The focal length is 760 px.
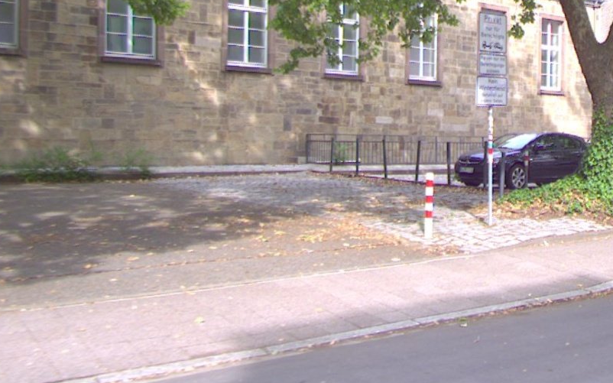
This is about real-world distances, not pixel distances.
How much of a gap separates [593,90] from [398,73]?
49.9ft

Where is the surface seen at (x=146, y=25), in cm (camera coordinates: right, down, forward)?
(-472, -488, 2414)

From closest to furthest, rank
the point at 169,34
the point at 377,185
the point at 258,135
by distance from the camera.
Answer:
the point at 377,185 → the point at 169,34 → the point at 258,135

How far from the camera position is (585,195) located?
12.4 metres

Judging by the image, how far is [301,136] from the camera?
85.3ft

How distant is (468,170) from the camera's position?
1821 cm

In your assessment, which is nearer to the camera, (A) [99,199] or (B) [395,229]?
(B) [395,229]

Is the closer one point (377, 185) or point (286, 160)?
point (377, 185)

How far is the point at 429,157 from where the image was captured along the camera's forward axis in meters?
28.7

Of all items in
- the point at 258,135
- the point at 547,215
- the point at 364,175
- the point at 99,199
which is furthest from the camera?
the point at 258,135

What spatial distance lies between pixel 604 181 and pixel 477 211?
2.25 m

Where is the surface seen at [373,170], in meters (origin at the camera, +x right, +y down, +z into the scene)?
(2.15, -0.65, 24.21)

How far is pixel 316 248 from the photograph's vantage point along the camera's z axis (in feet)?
33.1

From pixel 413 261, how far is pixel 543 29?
2478 cm

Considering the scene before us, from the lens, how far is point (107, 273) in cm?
851

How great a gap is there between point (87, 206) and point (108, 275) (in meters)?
5.95

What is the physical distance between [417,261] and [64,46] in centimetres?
1603

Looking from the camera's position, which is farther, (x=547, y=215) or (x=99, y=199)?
(x=99, y=199)

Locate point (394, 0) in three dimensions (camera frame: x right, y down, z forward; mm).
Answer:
(2328, -4905, 19956)

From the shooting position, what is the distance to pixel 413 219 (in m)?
12.2

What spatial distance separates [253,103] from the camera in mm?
25099

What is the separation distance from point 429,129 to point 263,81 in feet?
22.8

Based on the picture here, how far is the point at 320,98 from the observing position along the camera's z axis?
2622 cm
